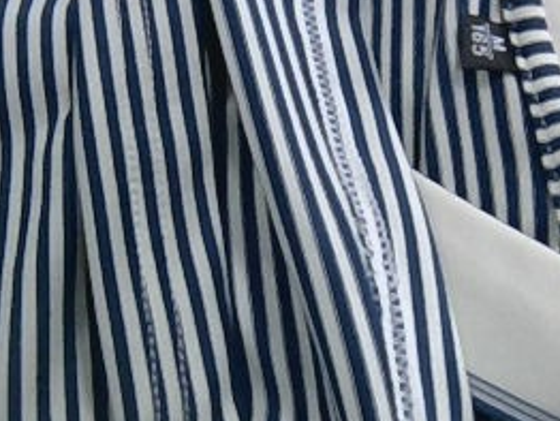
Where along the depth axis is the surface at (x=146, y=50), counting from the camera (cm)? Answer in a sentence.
The camera is separated from the surface at (x=146, y=50) by 23.7 centimetres.

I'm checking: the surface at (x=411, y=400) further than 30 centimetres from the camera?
no

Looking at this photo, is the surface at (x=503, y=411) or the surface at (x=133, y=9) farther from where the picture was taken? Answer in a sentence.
Of the surface at (x=503, y=411) and the surface at (x=133, y=9), the more remote from the camera is the surface at (x=133, y=9).

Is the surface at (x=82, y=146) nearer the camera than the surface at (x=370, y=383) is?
no

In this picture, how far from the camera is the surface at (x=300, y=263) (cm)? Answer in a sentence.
Looking through the camera, the surface at (x=300, y=263) is about 20.8 centimetres away.

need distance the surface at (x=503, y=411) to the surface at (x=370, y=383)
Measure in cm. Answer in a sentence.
The surface at (x=370, y=383) lies at a distance from the surface at (x=503, y=411) of about 3.2 centimetres.

